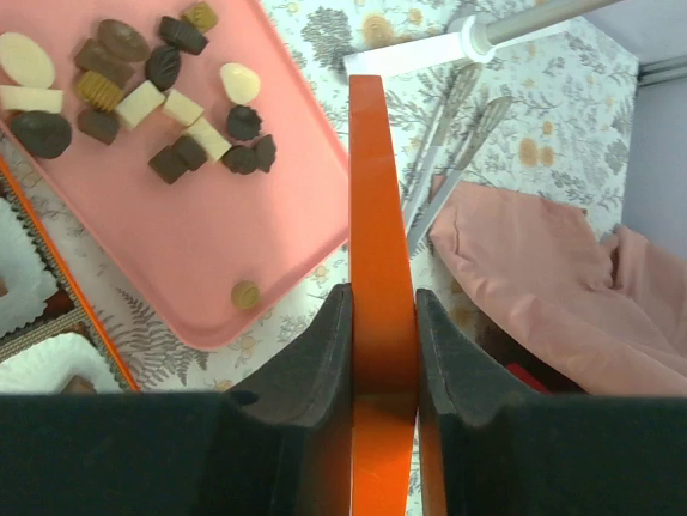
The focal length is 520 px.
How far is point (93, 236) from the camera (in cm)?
37.1
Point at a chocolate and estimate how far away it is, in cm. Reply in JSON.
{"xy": [41, 127], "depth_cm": 34.2}
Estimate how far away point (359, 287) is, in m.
0.132
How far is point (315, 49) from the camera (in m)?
0.490
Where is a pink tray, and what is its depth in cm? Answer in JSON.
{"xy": [220, 229], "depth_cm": 43.5}
